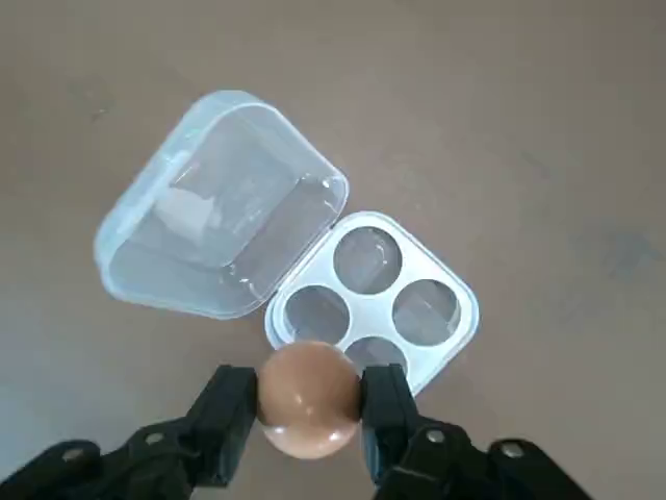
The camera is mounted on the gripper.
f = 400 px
**Question:** Laying a cloth over one half of the frame, left or right, which half leaves the part of the small tray at pixel [223, 226] uncovered?
(A) right
(B) left
**Answer:** A

**Question:** Towing the lid and the egg at pixel [308, 411] away from the lens together, is the lid the trailing one?
(A) no
(B) yes
**Answer:** A

**Question:** After exchanging the positions of the lid and the egg at pixel [308, 411], would the camera see the egg at pixel [308, 411] as the nearer of the two?
(A) no
(B) yes
**Answer:** A

